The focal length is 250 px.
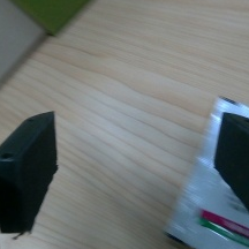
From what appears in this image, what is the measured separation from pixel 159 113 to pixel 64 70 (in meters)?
0.079

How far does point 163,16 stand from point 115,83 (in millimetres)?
78

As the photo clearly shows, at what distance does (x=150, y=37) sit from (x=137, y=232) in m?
0.139

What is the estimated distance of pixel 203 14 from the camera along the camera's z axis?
7.90 inches

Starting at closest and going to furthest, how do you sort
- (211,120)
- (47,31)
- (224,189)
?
1. (224,189)
2. (211,120)
3. (47,31)

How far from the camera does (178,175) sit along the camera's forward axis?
134 millimetres

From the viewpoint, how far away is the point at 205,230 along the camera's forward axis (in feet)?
0.380

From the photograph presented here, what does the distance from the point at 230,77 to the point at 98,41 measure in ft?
0.332

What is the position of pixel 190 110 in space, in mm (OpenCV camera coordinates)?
(40, -9, 154)

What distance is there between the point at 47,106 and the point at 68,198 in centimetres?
6.6

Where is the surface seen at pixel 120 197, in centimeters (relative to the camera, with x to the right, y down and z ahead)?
(-0.2, 3.8, 13.1)

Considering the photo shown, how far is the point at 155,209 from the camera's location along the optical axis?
4.97 inches

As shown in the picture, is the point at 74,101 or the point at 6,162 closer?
the point at 6,162

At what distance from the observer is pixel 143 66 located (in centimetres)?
17.7

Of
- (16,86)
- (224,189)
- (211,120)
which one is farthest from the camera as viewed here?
(16,86)

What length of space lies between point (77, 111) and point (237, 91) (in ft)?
0.330

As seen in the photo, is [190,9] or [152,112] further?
[190,9]

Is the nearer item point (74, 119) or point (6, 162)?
point (6, 162)

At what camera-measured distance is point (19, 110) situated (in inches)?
6.61

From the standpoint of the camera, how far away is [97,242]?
12.0 centimetres

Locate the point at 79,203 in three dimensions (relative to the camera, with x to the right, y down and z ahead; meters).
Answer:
(-0.024, 0.041, 0.131)

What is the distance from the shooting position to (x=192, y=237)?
0.379 feet

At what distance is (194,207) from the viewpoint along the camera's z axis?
12.2 cm
